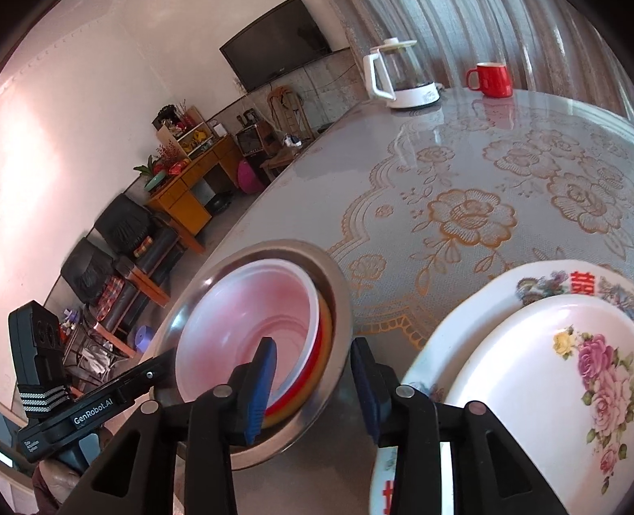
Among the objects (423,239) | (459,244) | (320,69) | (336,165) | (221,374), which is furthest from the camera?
(320,69)

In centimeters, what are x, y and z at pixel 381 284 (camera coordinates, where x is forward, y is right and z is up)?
(19.4, 5.2, -2.1)

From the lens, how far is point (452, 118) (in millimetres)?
368

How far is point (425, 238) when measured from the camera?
0.207 m

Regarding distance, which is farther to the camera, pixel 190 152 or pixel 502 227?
pixel 190 152

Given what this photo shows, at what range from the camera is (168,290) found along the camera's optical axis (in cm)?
223.0

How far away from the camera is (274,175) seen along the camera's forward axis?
2.149 m

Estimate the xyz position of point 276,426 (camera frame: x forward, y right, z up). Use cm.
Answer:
(10.0, -1.9, -8.1)

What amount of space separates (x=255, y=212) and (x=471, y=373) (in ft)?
1.226

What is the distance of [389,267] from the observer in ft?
0.664

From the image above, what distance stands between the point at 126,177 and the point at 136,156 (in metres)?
0.281

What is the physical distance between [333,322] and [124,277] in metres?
2.475

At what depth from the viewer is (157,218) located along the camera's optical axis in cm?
221.3

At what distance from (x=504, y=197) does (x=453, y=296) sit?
0.448ft

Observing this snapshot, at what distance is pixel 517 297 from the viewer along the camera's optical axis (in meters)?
0.101

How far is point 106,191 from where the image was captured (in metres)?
1.955

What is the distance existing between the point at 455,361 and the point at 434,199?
0.608 feet

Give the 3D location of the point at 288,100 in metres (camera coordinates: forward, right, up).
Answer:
(1.899, -0.243, 1.411)

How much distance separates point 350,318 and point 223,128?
121.31 inches

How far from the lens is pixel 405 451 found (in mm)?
48

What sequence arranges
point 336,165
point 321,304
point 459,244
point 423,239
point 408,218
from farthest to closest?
1. point 336,165
2. point 408,218
3. point 423,239
4. point 459,244
5. point 321,304

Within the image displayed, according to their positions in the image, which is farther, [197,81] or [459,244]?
[197,81]
